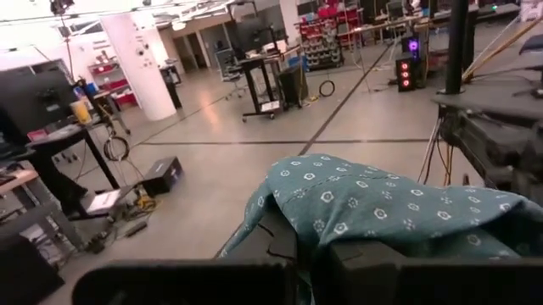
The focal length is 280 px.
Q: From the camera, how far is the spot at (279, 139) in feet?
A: 12.0
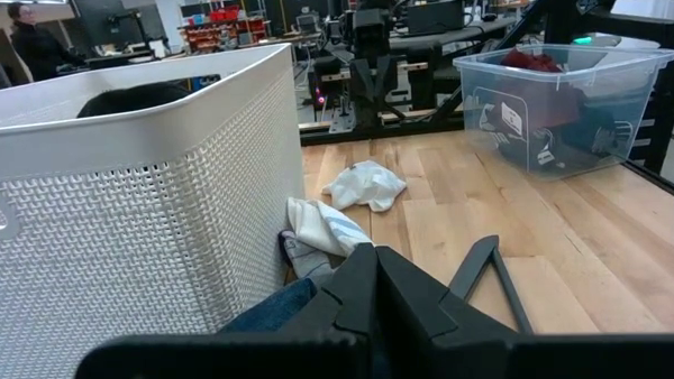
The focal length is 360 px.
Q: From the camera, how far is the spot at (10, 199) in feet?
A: 0.6
